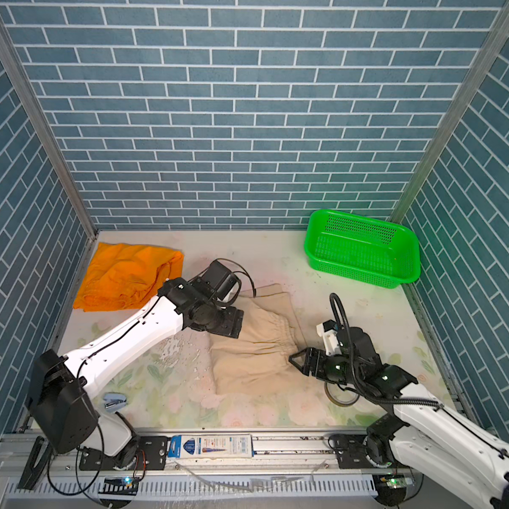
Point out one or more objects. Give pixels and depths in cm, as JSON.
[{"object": "green plastic basket", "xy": [371, 252], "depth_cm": 118.0}, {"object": "white blue paper box", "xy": [180, 446], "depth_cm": 75.3}, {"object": "black folded tool", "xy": [31, 475], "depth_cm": 70.4}]
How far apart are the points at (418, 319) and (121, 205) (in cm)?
112.1
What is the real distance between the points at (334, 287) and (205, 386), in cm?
54.5
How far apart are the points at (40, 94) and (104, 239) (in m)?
0.525
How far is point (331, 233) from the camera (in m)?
1.228
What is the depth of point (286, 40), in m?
0.781
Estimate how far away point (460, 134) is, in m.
0.907
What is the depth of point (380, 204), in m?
1.189
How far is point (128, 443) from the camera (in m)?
0.645
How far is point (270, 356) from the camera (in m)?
0.856
